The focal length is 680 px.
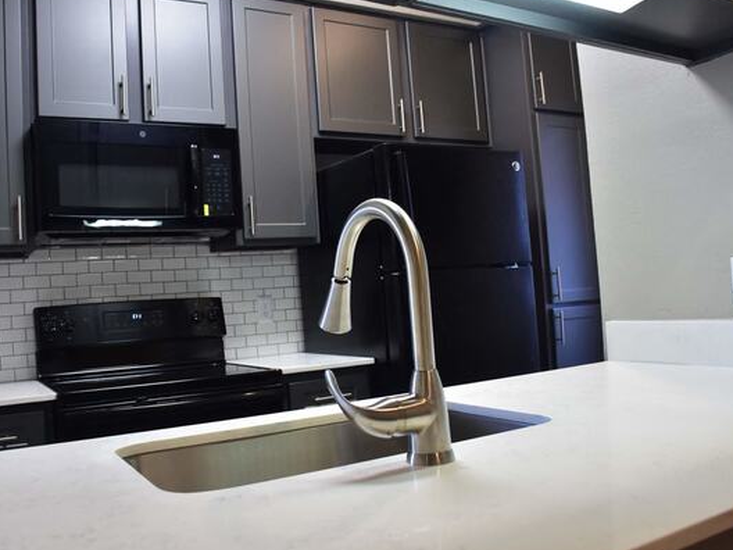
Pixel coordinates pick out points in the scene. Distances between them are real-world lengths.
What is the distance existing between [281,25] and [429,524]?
8.64 ft

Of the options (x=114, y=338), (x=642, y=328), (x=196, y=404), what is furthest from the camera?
(x=114, y=338)

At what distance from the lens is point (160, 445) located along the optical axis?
1141 millimetres

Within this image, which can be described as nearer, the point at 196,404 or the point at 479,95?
the point at 196,404

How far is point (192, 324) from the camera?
2.87 metres

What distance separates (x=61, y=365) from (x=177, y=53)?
4.29ft

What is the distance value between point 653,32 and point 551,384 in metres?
0.81

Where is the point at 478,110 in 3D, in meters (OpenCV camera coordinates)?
(0.55, -0.82, 3.39)

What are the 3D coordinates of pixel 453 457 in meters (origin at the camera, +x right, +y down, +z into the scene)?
(0.11, 0.24, 0.90)

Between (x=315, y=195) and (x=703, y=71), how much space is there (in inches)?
64.5

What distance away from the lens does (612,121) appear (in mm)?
1898

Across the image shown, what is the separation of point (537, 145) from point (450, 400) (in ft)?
7.20

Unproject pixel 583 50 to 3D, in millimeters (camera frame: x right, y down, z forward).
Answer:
(625, -646, 1976)

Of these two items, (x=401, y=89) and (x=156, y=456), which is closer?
(x=156, y=456)

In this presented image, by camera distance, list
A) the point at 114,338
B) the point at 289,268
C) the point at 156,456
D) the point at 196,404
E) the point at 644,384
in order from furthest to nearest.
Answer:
the point at 289,268 > the point at 114,338 > the point at 196,404 > the point at 644,384 > the point at 156,456

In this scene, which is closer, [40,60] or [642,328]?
[642,328]

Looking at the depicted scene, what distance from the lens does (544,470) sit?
0.83 m

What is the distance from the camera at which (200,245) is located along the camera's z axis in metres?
2.99

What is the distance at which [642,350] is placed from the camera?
180cm

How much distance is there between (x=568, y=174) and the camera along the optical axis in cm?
340

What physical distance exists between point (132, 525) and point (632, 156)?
5.26 ft

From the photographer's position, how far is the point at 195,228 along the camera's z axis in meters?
2.63

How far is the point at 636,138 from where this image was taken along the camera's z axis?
6.00ft
